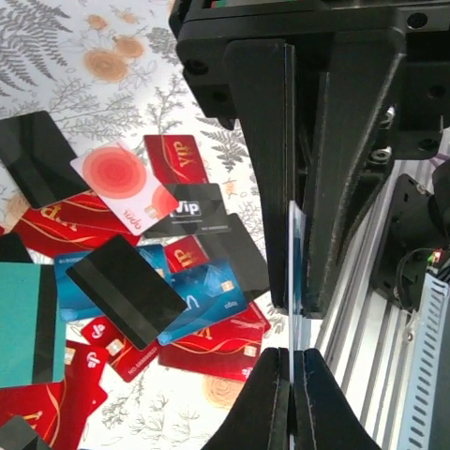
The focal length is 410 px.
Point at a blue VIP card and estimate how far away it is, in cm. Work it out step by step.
Pixel: (204, 285)
Edge pixels: (181, 272), (205, 327)
Span in pixels = √((205 - 181)² + (327 - 272)²) = 60 px
Actual span ≈ 5.2 cm
Distance = focal length × actual span / span in pixels = 410 × 5.2 / 60 = 35.5 cm
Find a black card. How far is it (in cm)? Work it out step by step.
Pixel: (27, 141)
Edge pixels: (11, 117), (65, 198)
Span in pixels = √((65 - 11)² + (198 - 117)²) = 97 px
Actual span ≈ 8.3 cm
Distance = focal length × actual span / span in pixels = 410 × 8.3 / 97 = 35.1 cm
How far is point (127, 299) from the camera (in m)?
0.322
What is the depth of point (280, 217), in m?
0.115
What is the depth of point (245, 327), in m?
0.365
